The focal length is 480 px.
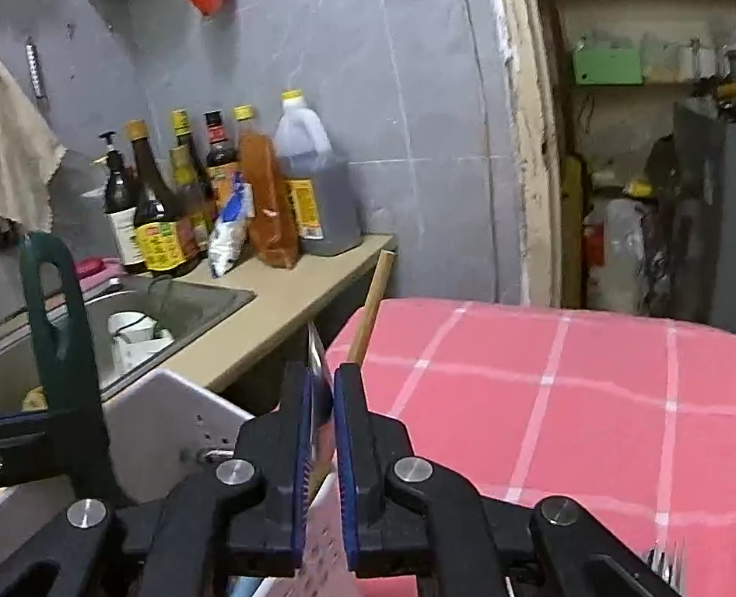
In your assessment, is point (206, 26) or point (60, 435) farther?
point (206, 26)

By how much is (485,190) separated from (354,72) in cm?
26.2

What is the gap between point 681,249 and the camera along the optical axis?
1.203m

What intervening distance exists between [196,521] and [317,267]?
628mm

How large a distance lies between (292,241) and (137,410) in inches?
22.04

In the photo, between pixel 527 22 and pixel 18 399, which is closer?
pixel 527 22

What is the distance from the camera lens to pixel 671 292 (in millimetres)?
1358

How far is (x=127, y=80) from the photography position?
0.836 metres

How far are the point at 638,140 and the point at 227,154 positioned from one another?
1566mm

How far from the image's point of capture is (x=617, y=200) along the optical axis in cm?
149.3

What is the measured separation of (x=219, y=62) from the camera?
761 mm

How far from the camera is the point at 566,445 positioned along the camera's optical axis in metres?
0.301

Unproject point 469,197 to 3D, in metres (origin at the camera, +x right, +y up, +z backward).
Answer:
(0.149, 0.145, -0.673)

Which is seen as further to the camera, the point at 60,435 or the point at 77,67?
the point at 77,67

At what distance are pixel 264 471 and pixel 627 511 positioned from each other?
271 millimetres

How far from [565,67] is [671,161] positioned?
550mm

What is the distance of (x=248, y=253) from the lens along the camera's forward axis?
0.778 meters

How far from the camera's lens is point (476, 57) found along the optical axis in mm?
571

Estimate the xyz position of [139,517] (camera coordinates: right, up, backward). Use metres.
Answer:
(-0.037, -0.038, -0.068)

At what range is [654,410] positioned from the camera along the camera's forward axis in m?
0.312

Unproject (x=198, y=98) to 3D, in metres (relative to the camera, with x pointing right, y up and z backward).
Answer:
(-0.325, 0.386, -0.823)

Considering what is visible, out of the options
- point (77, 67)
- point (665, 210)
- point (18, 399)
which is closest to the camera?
point (18, 399)

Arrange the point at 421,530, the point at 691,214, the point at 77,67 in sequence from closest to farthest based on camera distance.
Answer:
1. the point at 421,530
2. the point at 77,67
3. the point at 691,214
